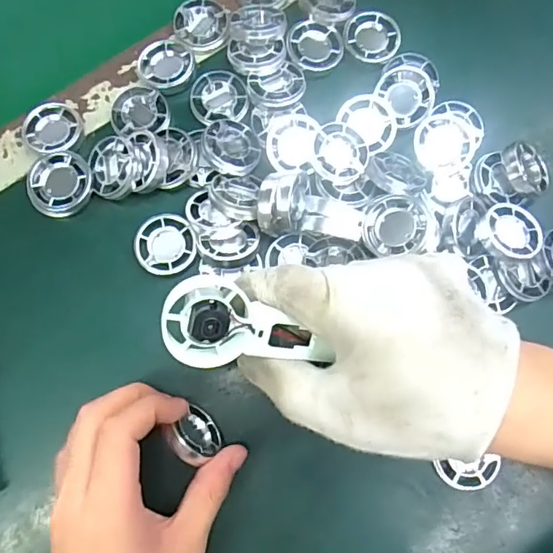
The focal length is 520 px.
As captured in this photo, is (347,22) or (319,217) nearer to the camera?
(319,217)

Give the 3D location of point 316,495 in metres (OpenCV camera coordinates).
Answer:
(0.025, 0.134, 0.317)

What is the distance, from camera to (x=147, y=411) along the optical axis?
0.265 meters

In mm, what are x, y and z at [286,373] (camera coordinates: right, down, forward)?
(4, 43, 226)

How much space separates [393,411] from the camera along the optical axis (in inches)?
8.22

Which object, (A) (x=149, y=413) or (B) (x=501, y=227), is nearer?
(A) (x=149, y=413)

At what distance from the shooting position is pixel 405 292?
0.214m

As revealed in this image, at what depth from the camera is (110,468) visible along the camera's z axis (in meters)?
0.249

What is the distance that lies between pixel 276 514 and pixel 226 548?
0.115ft

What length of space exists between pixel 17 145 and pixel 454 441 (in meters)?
0.326

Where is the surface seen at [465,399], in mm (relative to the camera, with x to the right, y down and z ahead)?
(75, 49, 206)

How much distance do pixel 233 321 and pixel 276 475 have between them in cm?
13.4

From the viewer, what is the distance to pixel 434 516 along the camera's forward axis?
313 mm

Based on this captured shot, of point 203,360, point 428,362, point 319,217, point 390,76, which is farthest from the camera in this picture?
point 390,76

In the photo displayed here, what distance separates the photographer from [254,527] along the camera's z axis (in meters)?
0.311

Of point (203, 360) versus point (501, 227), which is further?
point (501, 227)

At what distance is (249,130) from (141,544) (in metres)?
0.249

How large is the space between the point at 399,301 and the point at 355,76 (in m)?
0.210

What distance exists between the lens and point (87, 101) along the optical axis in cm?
36.0

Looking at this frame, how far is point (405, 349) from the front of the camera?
20.2 centimetres

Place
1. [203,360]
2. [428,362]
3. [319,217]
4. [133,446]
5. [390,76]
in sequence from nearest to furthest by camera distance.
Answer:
1. [428,362]
2. [203,360]
3. [133,446]
4. [319,217]
5. [390,76]

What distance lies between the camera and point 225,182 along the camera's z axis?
0.329 metres

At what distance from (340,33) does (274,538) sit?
330 millimetres
